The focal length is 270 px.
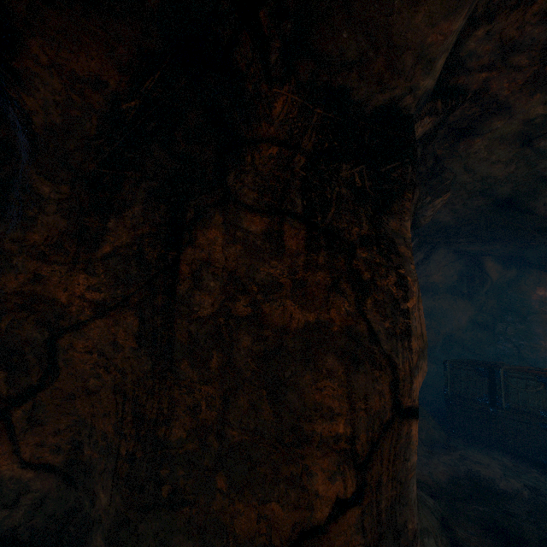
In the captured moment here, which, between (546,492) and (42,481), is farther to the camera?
(546,492)

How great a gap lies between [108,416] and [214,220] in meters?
2.15

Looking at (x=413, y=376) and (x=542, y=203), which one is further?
(x=542, y=203)

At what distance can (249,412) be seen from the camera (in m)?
2.25

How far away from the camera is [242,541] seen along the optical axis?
1939 mm

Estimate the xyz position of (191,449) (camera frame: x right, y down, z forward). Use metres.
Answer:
(-0.72, 1.54, 2.38)

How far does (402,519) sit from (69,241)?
12.2 ft

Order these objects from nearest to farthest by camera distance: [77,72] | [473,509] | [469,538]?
[77,72], [469,538], [473,509]

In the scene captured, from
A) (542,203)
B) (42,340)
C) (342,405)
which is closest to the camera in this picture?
(342,405)

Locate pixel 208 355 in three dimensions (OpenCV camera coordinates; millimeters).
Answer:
(-578, 731, 2449)

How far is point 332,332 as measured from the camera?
223 cm

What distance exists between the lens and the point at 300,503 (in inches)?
76.0

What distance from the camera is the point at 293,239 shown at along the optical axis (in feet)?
7.98

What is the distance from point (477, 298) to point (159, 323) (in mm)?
11747

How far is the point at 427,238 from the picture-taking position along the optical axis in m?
7.95

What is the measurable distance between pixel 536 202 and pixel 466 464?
5077mm

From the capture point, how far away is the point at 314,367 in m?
2.19

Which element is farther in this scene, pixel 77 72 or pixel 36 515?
pixel 36 515

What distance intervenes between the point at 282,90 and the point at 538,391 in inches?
302

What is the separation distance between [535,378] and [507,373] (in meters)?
0.47

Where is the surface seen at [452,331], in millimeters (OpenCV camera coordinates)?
(6705, 2160, 10242)

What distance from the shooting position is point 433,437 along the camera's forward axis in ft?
19.6

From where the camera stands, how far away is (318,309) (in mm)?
2312
